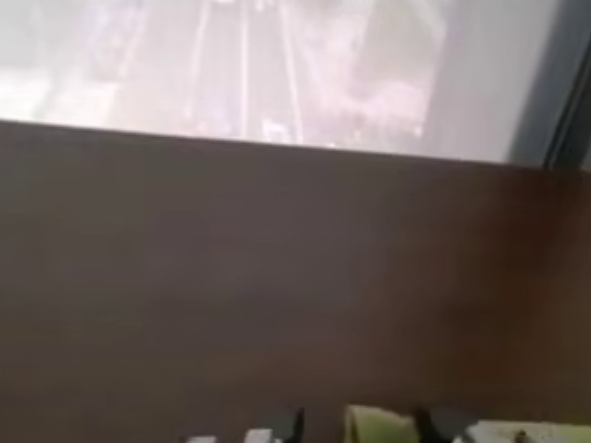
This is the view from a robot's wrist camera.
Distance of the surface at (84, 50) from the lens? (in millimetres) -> ~530 millimetres.
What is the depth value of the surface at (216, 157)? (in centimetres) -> ~36.9 centimetres.
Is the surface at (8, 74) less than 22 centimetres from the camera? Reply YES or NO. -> NO.
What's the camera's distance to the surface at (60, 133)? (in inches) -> ~14.6 inches.
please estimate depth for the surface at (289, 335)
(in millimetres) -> ~263 millimetres.
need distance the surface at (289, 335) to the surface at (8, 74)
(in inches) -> ~15.3 inches.
